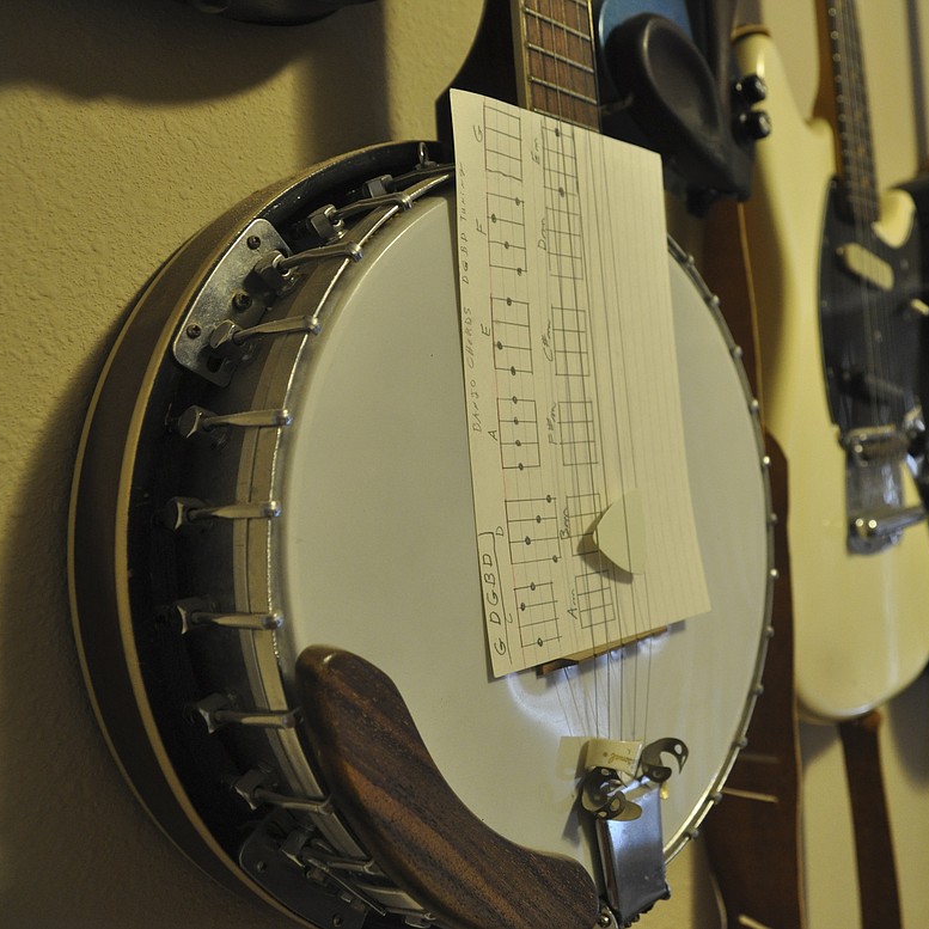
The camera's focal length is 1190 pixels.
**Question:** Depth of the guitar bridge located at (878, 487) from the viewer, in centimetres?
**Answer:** roughly 76.0 centimetres

